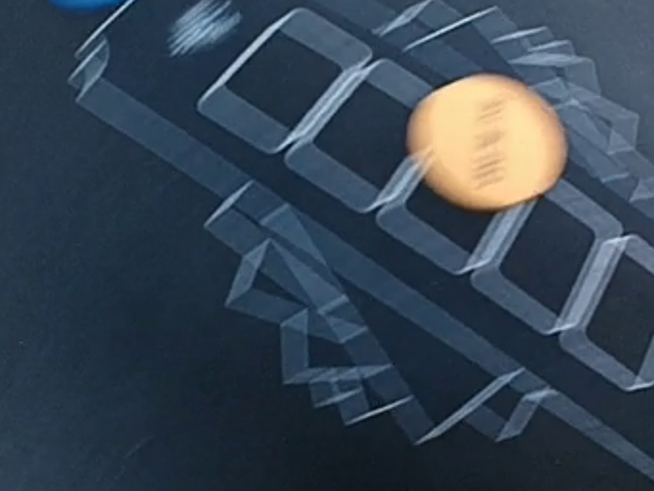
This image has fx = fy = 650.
0.41 metres — is pixel (480,284) closer than that to the camera? Write 1 for yes and 0 for no.
1
0.071 metres — is pixel (288,461) closer than that to the camera? Write 1 for yes and 0 for no.
0
0.1 metres — is pixel (633,112) closer than that to the camera? Write 1 for yes and 0 for no.
0
0.11 metres — is pixel (127,125) closer than that to the camera? Write 1 for yes and 0 for no.
0
0.1 metres — is pixel (294,401) closer than that to the camera? Write 1 for yes and 0 for no.
0
0.4 metres — is pixel (261,279) closer than that to the camera? Write 1 for yes and 0 for no.
1
Given 0.3 metres, is pixel (401,382) nearer the camera than that? Write 1 for yes and 0 for no.
1
